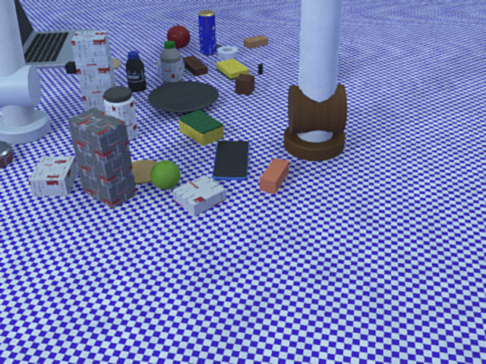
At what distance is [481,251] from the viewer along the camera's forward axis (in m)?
1.007

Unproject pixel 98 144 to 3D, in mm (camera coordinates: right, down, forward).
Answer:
(-272, -71, 1045)

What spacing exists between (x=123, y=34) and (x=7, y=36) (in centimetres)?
75.0

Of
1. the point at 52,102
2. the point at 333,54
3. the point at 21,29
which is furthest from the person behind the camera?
the point at 21,29

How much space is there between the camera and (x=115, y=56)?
70.80 inches

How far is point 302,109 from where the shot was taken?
3.964 feet

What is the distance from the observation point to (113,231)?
3.502 ft

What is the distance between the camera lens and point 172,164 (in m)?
1.159

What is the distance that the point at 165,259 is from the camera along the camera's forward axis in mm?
1000

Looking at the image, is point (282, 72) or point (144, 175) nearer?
point (144, 175)

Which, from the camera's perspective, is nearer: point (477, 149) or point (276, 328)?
point (276, 328)

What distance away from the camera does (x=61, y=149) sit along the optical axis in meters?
1.324

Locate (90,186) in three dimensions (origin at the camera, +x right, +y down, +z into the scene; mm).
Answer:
(-313, 9, 1143)

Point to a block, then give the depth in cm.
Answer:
(274, 175), 116.4 cm

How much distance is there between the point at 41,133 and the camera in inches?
53.50

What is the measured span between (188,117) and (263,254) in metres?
0.488

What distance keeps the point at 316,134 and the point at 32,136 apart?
0.680 meters

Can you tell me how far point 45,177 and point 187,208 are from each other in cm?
30.7
